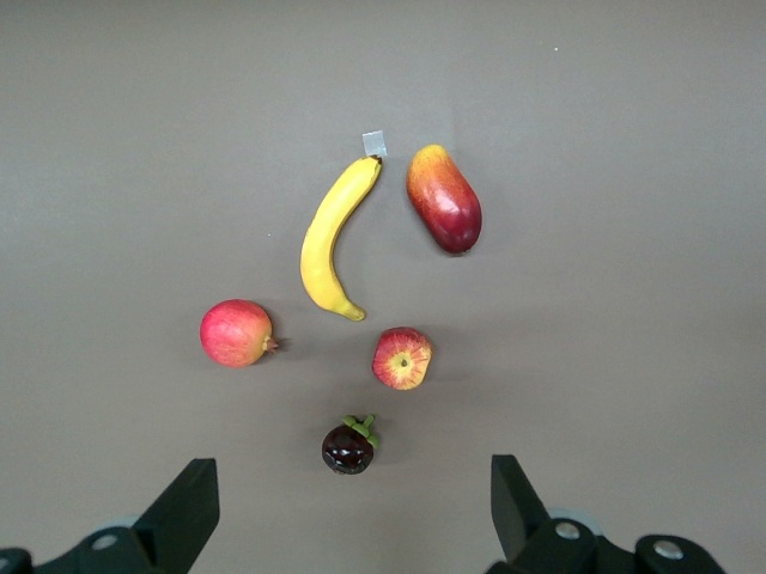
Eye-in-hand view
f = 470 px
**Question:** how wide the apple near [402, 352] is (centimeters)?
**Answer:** About 5.8 centimeters

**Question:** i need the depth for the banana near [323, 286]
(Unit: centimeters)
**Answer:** About 52.3 centimeters

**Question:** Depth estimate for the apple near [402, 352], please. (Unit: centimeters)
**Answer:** About 50.2 centimeters

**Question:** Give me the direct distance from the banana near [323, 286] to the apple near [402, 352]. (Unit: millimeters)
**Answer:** About 115 millimeters

